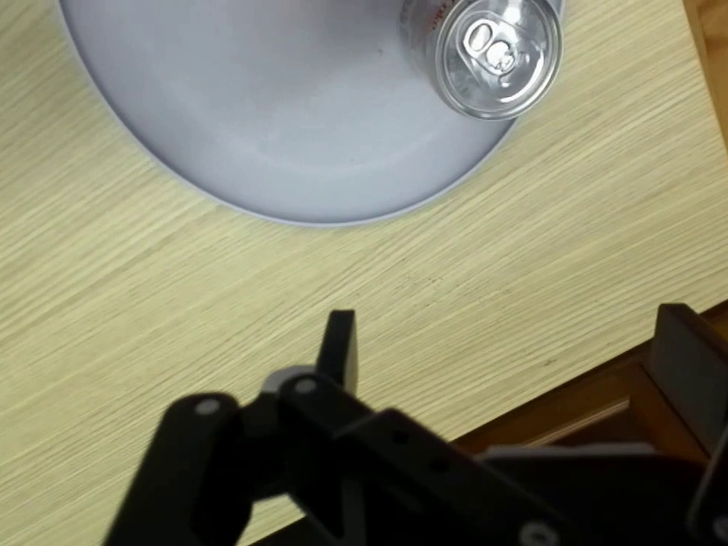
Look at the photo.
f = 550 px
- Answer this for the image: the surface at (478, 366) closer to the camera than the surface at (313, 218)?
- No
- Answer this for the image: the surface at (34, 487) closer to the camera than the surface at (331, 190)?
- No
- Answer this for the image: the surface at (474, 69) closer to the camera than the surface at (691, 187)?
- Yes
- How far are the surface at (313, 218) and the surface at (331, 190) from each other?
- Roughly 0.8 inches
